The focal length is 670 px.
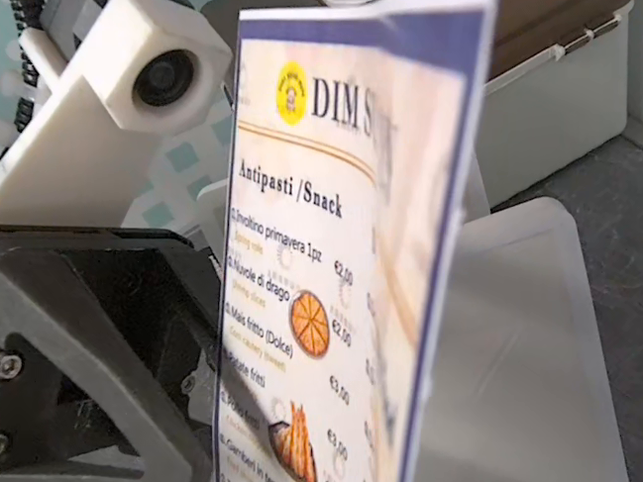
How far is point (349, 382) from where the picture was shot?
9.4 cm

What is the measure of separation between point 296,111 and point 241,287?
0.04m

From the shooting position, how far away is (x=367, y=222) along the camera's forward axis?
0.09 m

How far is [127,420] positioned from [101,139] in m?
0.08

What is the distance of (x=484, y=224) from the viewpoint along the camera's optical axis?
307mm

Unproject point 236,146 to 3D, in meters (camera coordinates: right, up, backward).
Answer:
(-0.015, 0.016, -0.123)

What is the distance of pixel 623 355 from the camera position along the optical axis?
47.3 cm

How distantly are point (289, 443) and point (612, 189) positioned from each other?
1.767 ft

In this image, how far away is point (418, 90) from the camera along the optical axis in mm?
71

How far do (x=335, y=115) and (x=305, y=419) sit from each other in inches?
1.87

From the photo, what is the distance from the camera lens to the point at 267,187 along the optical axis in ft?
0.37

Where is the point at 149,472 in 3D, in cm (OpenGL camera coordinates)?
(-3.9, -5.0, -15.6)

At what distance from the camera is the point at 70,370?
16.1 cm

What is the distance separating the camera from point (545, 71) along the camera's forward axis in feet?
1.74

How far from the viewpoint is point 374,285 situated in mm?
85

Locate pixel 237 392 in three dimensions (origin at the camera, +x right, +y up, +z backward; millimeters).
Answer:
(-16, -28, -133)

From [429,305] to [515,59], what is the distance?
495mm
